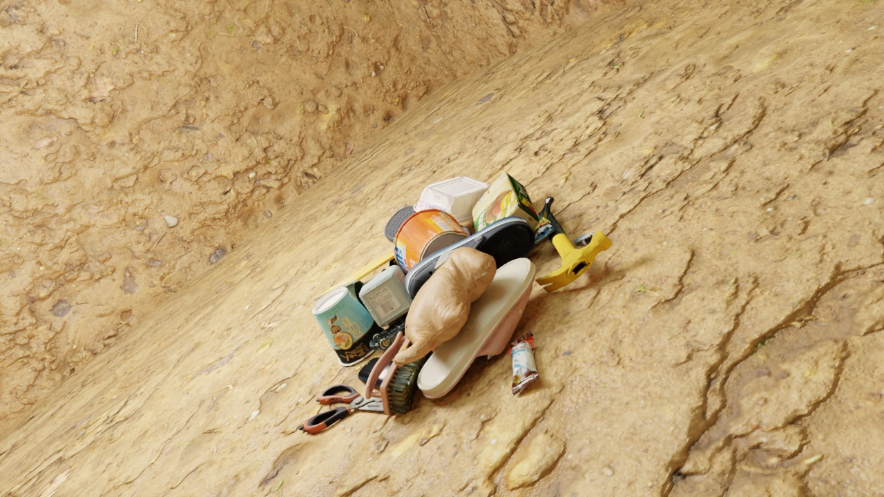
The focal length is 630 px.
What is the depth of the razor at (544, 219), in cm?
114.4
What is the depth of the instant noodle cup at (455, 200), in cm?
143.7
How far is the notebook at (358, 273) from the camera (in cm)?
134.4
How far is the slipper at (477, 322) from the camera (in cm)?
96.7
